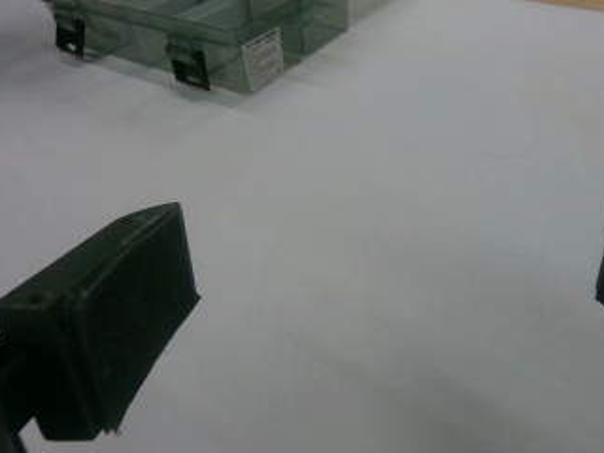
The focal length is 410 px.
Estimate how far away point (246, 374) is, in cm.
13.8
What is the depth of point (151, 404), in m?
0.132
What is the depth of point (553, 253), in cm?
17.0
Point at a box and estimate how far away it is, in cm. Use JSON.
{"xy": [201, 29], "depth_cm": 23.7}
